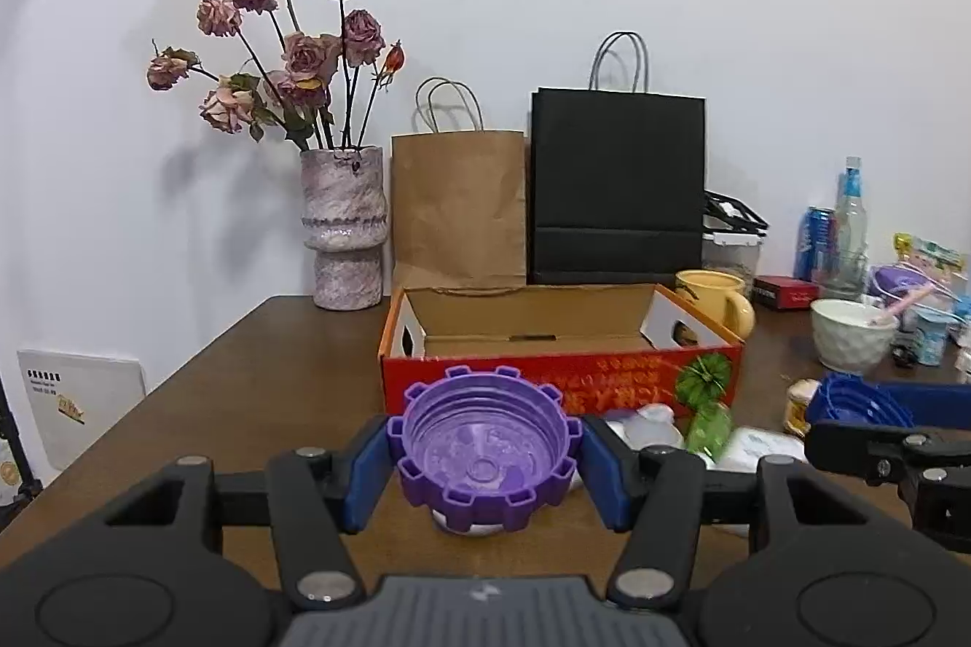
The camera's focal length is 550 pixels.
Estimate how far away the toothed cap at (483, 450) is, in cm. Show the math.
Real size ≈ 4.6 cm
Opposite edges: (394, 450), (575, 450)
Apparent size = 575 - 394 = 181 px
Depth = focal length × real size / apparent size = 550 × 4.6 / 181 = 14.0 cm
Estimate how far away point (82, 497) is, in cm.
31.4
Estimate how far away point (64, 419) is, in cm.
98.4
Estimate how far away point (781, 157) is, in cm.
84.2
